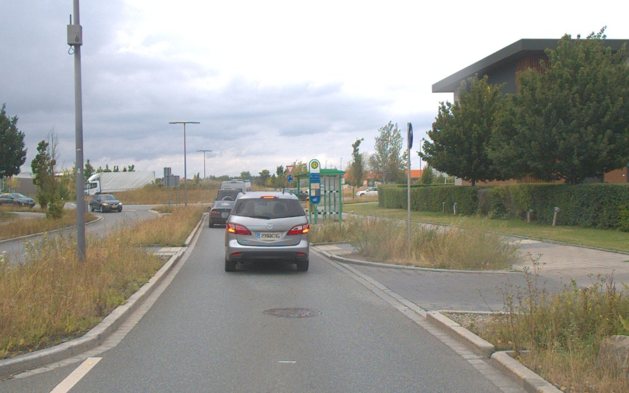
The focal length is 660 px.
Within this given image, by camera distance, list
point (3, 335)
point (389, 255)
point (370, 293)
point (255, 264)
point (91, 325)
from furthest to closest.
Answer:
point (389, 255)
point (255, 264)
point (370, 293)
point (91, 325)
point (3, 335)

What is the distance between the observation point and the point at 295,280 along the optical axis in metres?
12.0

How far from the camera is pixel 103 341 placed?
6.59m

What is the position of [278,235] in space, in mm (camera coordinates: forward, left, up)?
(12738, 709, -734)

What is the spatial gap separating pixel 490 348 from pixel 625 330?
131 centimetres

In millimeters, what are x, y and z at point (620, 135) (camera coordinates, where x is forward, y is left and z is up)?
(21577, -10023, 1917)

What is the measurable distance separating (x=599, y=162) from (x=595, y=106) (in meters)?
1.95

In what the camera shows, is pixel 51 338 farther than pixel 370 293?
No

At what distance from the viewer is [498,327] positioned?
7.29 meters

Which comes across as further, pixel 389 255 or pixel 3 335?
pixel 389 255

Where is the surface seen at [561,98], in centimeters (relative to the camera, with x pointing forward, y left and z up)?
(2166, -814, 307)

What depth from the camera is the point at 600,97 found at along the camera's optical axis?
2163 cm

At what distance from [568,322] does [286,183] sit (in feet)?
163

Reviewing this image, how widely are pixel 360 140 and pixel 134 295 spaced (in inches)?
2249

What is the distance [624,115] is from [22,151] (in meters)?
44.9

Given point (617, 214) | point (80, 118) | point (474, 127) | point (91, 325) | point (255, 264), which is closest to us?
point (91, 325)

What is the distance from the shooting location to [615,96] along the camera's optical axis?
2138 centimetres

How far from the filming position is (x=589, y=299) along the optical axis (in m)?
6.98

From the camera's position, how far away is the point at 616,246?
49.4 ft

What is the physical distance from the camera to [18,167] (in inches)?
2017

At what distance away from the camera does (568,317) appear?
7.01m

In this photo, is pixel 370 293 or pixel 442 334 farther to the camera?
pixel 370 293

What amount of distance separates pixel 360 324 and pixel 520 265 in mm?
6183
